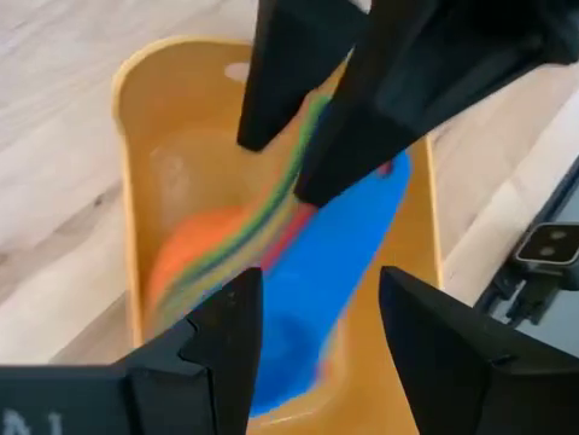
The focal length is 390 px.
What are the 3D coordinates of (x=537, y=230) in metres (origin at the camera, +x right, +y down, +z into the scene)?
(0.198, 0.010, 0.313)

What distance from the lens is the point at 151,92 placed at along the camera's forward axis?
17.1 centimetres

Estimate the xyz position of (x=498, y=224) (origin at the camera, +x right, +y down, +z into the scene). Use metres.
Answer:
(0.170, 0.005, 0.318)

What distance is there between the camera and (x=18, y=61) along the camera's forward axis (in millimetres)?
198

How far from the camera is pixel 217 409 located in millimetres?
65

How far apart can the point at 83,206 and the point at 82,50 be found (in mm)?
85

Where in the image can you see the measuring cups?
(304, 144)

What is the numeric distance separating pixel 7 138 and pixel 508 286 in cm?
34.2

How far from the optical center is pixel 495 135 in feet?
1.07

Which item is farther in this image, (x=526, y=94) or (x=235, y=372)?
(x=526, y=94)

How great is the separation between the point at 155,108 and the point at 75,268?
0.306ft

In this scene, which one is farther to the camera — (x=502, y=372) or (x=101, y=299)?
(x=101, y=299)

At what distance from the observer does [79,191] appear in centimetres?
20.4

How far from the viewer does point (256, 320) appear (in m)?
0.10

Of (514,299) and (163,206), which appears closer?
(163,206)

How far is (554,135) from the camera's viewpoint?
0.35 m

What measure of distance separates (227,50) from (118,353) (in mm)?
162

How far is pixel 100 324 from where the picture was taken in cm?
20.3
